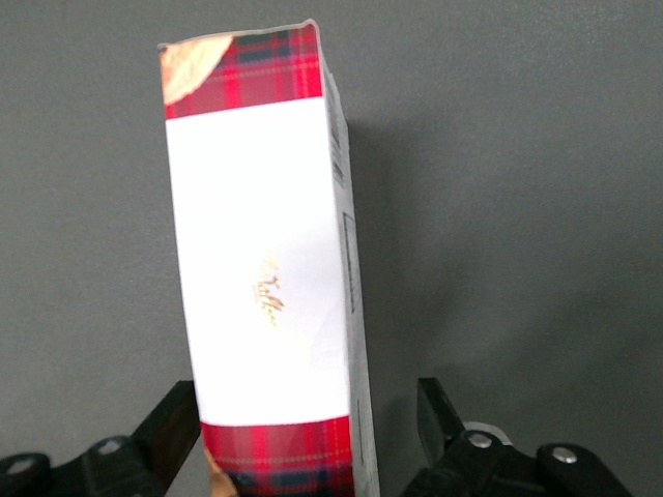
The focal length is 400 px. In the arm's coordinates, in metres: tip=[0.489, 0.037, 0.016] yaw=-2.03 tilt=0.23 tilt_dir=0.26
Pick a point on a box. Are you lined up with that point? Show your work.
Box: at (264, 280)
Spot straight below the gripper: (304, 382)
Offset right in the picture ≈ 0.008 m, ignoring height (the point only appears left of the landing spot because of the viewpoint)
Offset up in the picture ≈ 0.046 m
Picture right, in the arm's axes = (cos(yaw), sin(yaw)) = (cos(-2.03), sin(-2.03)) = (-0.443, -0.896)
Picture up, in the arm's axes = (-sin(yaw), cos(yaw)) = (0.896, -0.443)
Move = offset right × picture right + offset up × picture up = 0.008 × (-0.443, -0.896) + 0.046 × (0.896, -0.443) = (0.038, -0.028) m
Target = tip + move = (0.489, 0.037) + (0.038, -0.028) = (0.527, 0.009) m
Distance to move = √(0.038² + (-0.028)²) = 0.047 m
Lined up (within 0.02 m)? 0.047 ≥ 0.02, so no
